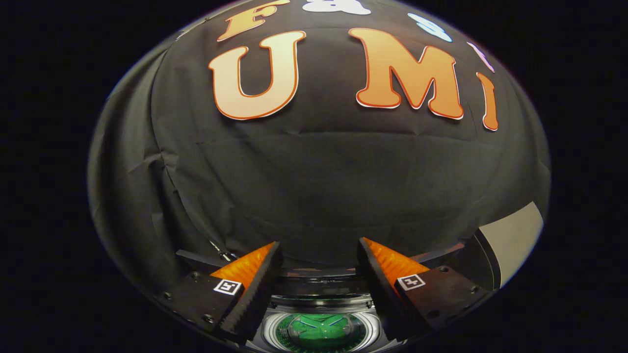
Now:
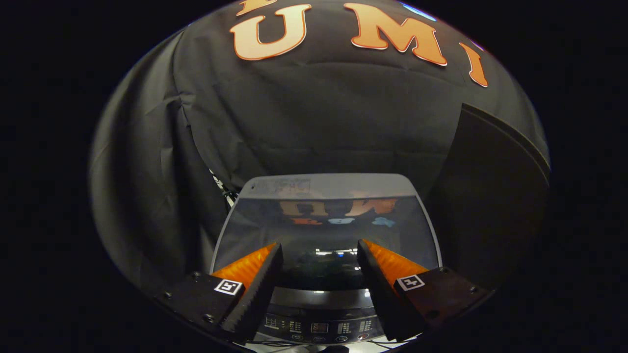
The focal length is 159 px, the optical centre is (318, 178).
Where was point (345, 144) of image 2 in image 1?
[342, 222]
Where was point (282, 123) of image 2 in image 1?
[274, 199]
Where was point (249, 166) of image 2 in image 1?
[244, 231]
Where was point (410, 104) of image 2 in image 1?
[416, 177]
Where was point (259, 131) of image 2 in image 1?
[250, 203]
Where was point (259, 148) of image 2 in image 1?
[252, 218]
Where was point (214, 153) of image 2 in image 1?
[206, 218]
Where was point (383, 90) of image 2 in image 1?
[388, 165]
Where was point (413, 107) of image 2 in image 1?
[418, 179]
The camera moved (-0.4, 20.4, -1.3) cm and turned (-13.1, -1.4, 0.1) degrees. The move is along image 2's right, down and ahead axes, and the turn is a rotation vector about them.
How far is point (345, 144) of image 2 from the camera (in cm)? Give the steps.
In image 1: (342, 222)
Lens distortion: too large to triangulate
Depth by eye ≈ 59.5 cm
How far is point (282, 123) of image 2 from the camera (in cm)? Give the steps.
In image 1: (274, 199)
Lens distortion: too large to triangulate
Depth by eye ≈ 56.1 cm
